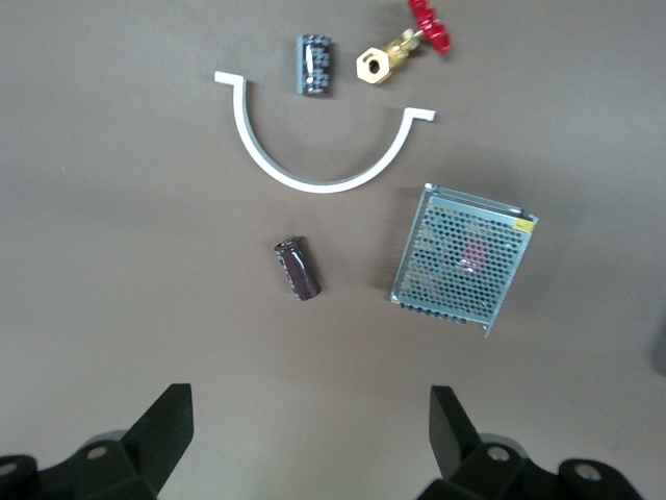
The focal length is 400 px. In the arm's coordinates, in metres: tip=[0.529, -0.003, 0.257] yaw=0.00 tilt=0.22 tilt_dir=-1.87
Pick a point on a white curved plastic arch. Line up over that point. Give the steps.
White curved plastic arch: at (412, 114)
Spot straight below the gripper: (342, 239)
Gap right in the image ≈ 0.065 m
Gap up in the image ≈ 0.121 m
Image right, in the arm's axes = (cos(yaw), sin(yaw)) = (cos(0.00), sin(0.00)) = (1.000, 0.000)
Image up, in the arm's axes = (-sin(yaw), cos(yaw)) = (0.000, 1.000)
Move = gap right × image right + gap up × image up = 0.065 × (1.000, 0.000) + 0.121 × (0.000, 1.000) = (0.065, 0.121) m
New position = tip + move = (0.529, -0.003) + (0.065, 0.121) = (0.594, 0.118) m
Length of the move = √(0.065² + 0.121²) = 0.137 m
Lined up already (within 0.02 m)? 0.137 ≥ 0.02, so no
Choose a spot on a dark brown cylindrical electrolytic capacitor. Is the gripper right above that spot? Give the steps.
Dark brown cylindrical electrolytic capacitor: at (306, 286)
Spot straight below the gripper: (342, 239)
Gap right in the image ≈ -0.037 m
Gap up in the image ≈ -0.045 m
Image right, in the arm's axes = (cos(yaw), sin(yaw)) = (cos(0.00), sin(0.00)) = (1.000, 0.000)
Image up, in the arm's axes = (-sin(yaw), cos(yaw)) = (0.000, 1.000)
Move = gap right × image right + gap up × image up = -0.037 × (1.000, 0.000) + (-0.045) × (0.000, 1.000) = (-0.037, -0.045) m
New position = tip + move = (0.529, -0.003) + (-0.037, -0.045) = (0.492, -0.048) m
Length of the move = √((-0.037)² + (-0.045)²) = 0.058 m
Lined up (within 0.02 m)? 0.058 ≥ 0.02, so no
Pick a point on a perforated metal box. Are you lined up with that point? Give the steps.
Perforated metal box: at (468, 240)
Spot straight below the gripper: (342, 239)
Gap right in the image ≈ 0.120 m
Gap up in the image ≈ 0.008 m
Image right, in the arm's axes = (cos(yaw), sin(yaw)) = (cos(0.00), sin(0.00)) = (1.000, 0.000)
Image up, in the arm's axes = (-sin(yaw), cos(yaw)) = (0.000, 1.000)
Move = gap right × image right + gap up × image up = 0.120 × (1.000, 0.000) + 0.008 × (0.000, 1.000) = (0.120, 0.008) m
New position = tip + move = (0.529, -0.003) + (0.120, 0.008) = (0.649, 0.005) m
Length of the move = √(0.120² + 0.008²) = 0.120 m
Lined up (within 0.02 m)? 0.120 ≥ 0.02, so no
